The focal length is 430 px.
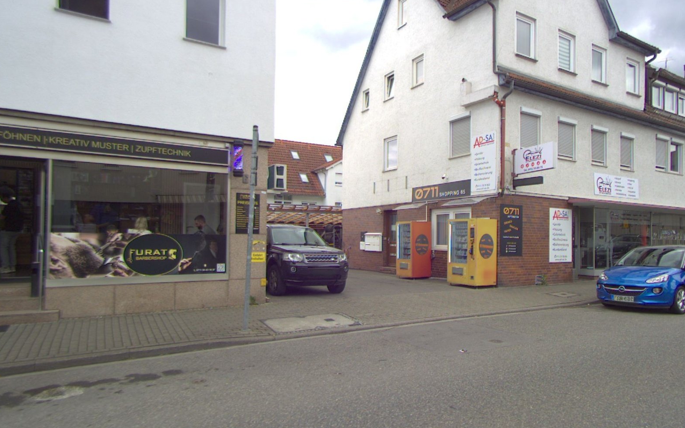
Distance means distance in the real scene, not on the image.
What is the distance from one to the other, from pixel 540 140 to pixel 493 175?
97.3 inches

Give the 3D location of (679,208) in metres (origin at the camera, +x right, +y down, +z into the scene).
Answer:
(14.56, -0.21, 17.90)

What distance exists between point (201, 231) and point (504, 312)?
20.9ft

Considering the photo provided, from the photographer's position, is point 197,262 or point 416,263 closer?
point 197,262

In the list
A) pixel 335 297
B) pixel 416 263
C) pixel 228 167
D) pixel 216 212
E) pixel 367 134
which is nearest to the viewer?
pixel 228 167

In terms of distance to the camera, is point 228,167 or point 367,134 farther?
point 367,134

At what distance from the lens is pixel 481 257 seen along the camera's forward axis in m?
12.3

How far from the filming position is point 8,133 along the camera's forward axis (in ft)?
22.9

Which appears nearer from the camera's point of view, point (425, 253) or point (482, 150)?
point (482, 150)

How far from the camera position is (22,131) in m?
7.08

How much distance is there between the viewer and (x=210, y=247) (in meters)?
8.54

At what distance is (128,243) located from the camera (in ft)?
25.8

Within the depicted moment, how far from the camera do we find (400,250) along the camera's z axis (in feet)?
50.8

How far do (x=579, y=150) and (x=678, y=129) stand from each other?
22.3 ft

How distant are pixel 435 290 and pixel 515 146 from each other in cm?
531

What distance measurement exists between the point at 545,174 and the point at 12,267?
1479 centimetres

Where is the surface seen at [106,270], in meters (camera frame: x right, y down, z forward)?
(-4.14, 0.95, 7.66)

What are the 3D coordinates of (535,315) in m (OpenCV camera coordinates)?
(3.88, 1.96, 8.41)

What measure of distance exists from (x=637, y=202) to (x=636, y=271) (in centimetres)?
722

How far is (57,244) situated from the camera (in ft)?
24.1

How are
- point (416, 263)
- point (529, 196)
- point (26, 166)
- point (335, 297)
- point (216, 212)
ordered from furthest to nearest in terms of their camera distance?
1. point (416, 263)
2. point (529, 196)
3. point (26, 166)
4. point (216, 212)
5. point (335, 297)

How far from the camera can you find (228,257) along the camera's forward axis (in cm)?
871

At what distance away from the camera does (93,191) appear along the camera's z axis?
464 inches
